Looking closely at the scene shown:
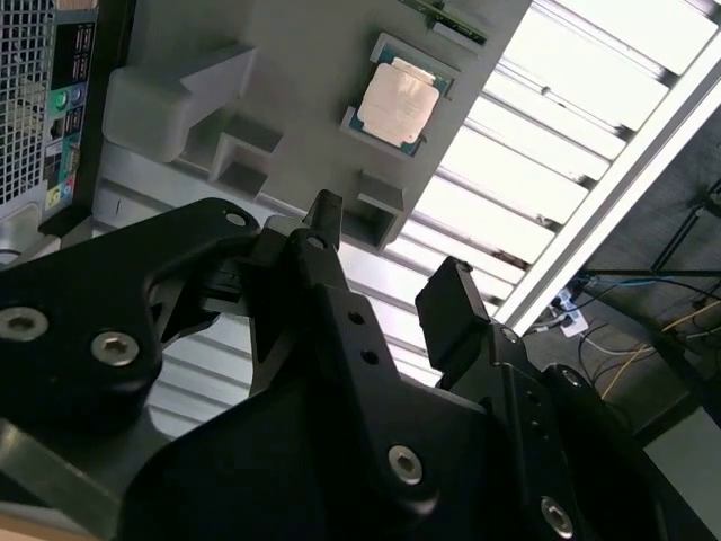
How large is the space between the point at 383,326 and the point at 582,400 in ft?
0.984

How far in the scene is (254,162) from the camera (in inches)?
12.54

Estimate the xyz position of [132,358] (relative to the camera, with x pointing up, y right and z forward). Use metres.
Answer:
(-0.013, -0.032, 0.063)

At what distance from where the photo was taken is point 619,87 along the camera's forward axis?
291 millimetres

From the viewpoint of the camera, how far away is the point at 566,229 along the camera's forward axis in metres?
0.344

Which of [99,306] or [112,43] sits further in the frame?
[112,43]

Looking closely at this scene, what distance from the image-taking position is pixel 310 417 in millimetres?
72

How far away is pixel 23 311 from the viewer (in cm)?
6.2

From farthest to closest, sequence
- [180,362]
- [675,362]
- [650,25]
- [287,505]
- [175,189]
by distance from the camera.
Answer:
[675,362] > [180,362] > [175,189] > [650,25] > [287,505]

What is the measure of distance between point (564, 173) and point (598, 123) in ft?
0.127

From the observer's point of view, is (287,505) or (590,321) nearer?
(287,505)

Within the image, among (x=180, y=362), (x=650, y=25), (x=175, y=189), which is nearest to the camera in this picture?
(x=650, y=25)

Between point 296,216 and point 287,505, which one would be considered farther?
point 296,216

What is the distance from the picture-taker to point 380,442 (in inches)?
2.47

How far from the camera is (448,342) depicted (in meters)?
0.130

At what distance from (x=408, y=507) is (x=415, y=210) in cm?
29.6

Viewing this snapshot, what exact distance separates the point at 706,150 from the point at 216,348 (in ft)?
4.156

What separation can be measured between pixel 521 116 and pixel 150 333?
29.7cm

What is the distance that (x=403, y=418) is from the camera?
69mm

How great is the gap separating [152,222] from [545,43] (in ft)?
0.919

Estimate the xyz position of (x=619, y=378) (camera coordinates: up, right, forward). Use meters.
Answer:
(-0.378, 0.895, 1.520)

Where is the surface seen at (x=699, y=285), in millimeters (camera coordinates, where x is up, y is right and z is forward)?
(-51, 998, 1293)

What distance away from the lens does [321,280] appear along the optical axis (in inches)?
3.82
